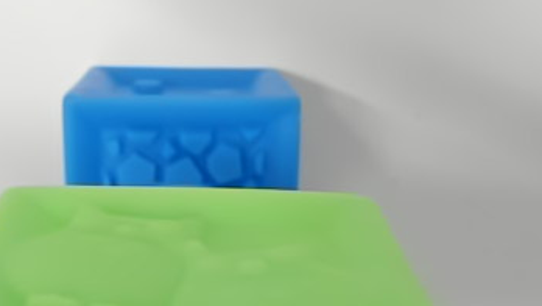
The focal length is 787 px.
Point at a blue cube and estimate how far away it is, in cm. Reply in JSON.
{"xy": [184, 128], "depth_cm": 18.1}
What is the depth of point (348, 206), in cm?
10.5
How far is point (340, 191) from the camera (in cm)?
23.7
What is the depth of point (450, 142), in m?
0.233
